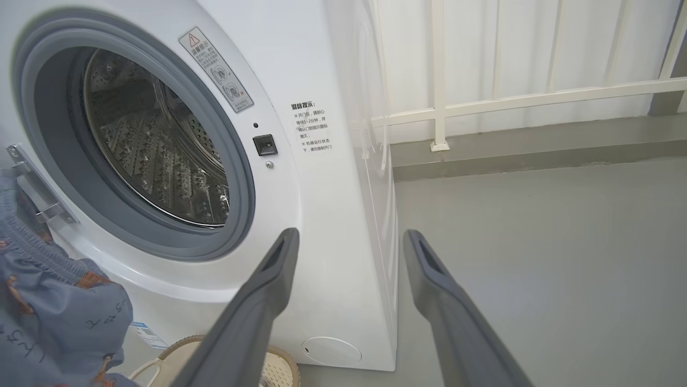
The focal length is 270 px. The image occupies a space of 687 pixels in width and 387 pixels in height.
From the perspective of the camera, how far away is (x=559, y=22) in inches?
28.55

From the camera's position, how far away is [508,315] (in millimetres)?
494

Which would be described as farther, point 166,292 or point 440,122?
point 440,122

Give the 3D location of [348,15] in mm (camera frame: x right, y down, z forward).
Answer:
(4, -162, 234)

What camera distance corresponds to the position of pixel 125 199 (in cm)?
43.1

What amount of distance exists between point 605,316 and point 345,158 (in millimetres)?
570

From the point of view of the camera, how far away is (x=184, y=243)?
402 mm

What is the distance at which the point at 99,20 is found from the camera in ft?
0.746

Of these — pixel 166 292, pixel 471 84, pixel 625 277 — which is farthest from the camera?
pixel 471 84

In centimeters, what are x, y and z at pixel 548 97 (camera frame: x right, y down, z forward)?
(67.1, -31.6, 83.5)

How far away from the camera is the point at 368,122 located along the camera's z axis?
0.309m

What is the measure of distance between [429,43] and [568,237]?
66.7 centimetres

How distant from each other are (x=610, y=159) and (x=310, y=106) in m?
1.054

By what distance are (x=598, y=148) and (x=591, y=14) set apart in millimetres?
396

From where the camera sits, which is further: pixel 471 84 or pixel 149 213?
pixel 471 84

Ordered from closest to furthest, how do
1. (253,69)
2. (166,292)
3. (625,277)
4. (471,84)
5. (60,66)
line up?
(253,69), (60,66), (166,292), (625,277), (471,84)

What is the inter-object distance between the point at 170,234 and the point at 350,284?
0.311 meters

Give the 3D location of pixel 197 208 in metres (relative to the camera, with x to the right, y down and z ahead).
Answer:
(-0.330, 0.035, 0.580)

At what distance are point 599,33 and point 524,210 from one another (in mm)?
585

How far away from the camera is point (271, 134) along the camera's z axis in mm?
260

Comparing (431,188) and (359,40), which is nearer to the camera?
(359,40)

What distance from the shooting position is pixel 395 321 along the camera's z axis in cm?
47.9

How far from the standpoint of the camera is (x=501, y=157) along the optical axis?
0.871 metres
